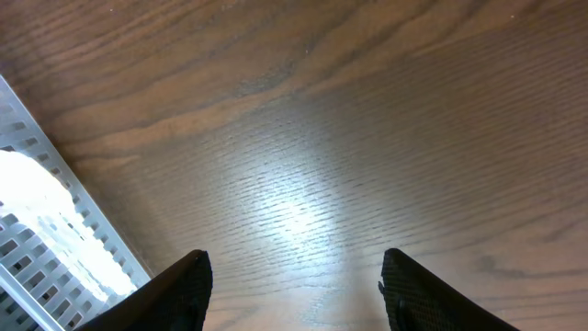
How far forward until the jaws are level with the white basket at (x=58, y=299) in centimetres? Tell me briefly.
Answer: 7.4 cm.
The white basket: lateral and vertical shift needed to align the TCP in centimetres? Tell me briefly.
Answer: 16.2 cm to the left and 9.9 cm down, roughly.
